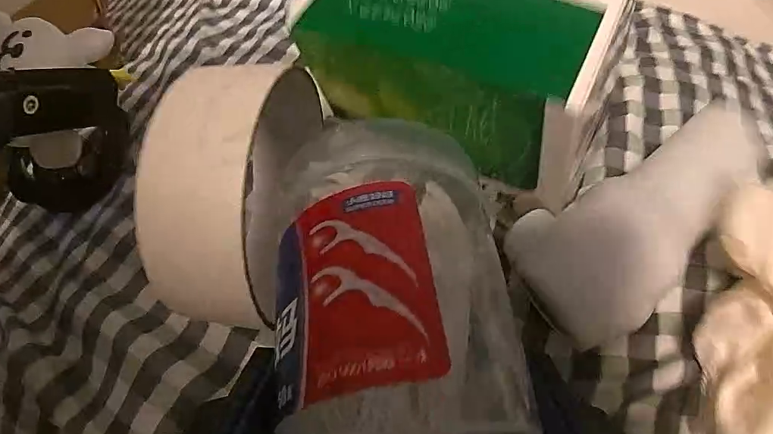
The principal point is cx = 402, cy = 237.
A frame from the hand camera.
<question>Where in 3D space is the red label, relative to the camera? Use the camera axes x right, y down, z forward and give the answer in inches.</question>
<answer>(-0.2, 0.7, 3.5)</answer>
